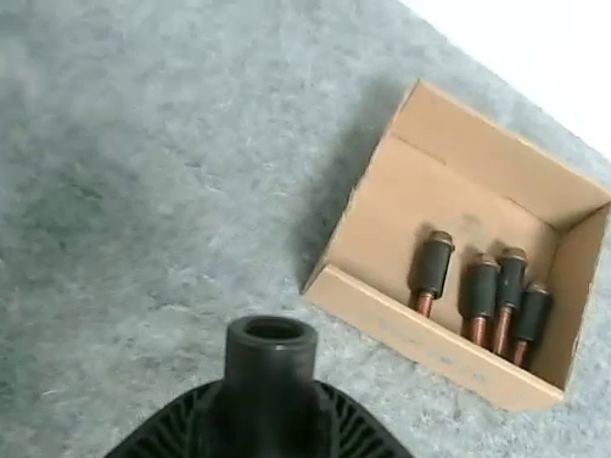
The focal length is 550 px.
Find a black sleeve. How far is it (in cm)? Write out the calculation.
Position in the image: (267, 401)
Opposite edges: (206, 409), (328, 409)
Span in the image = 328 - 206 = 122 px
True span ≈ 2.5 cm
Depth = focal length · true span / span in the image = 550 · 2.5 / 122 = 11.3 cm
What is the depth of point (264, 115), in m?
0.377
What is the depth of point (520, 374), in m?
0.297
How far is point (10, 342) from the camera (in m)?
0.288
